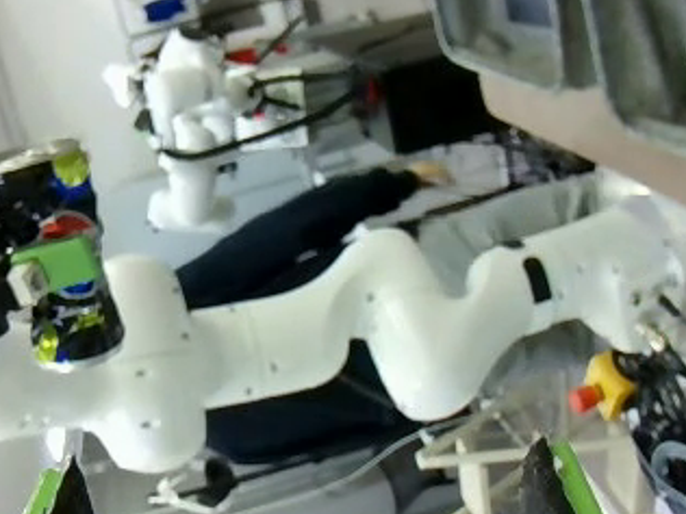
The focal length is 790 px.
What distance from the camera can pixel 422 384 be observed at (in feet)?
2.812

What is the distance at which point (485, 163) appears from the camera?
324.4 centimetres

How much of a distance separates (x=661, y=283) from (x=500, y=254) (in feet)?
0.676

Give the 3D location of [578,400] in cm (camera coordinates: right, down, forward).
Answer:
(35.4, 21.0, 114.1)

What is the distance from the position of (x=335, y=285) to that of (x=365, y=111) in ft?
3.994

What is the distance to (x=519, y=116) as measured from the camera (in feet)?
3.136

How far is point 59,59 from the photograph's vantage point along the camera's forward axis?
5.423 m

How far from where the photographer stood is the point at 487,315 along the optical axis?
0.897 meters

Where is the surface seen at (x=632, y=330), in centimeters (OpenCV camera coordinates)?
(36.8, 9.1, 96.1)

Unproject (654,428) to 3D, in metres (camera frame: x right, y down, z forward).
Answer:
(0.452, 0.242, 1.070)

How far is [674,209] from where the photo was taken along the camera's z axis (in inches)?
35.86

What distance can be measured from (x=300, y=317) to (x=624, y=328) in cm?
41.0

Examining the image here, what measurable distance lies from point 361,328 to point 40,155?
60.5 cm

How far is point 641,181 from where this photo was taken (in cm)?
72.0

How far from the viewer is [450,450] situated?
2.557 meters

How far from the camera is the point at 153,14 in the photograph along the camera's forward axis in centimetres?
539.9
